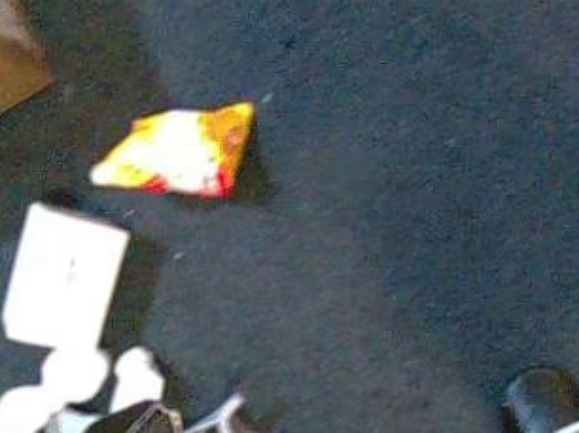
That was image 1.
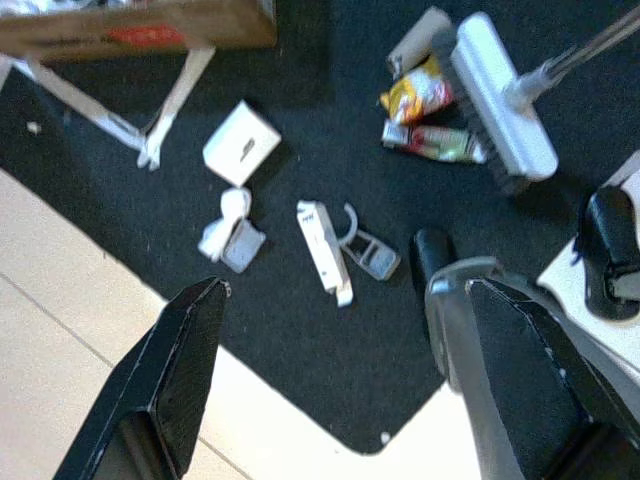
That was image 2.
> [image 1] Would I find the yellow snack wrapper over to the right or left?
left
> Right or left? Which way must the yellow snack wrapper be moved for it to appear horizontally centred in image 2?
left
